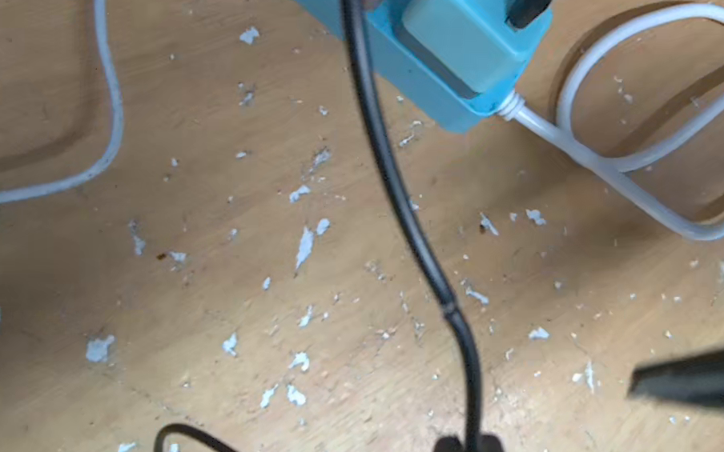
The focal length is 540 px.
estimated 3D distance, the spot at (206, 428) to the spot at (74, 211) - 8.4 cm
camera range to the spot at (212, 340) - 21.3 cm
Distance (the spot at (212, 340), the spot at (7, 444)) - 6.3 cm
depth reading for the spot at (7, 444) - 20.0 cm
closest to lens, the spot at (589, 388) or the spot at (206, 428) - The spot at (206, 428)
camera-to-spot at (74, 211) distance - 20.4 cm
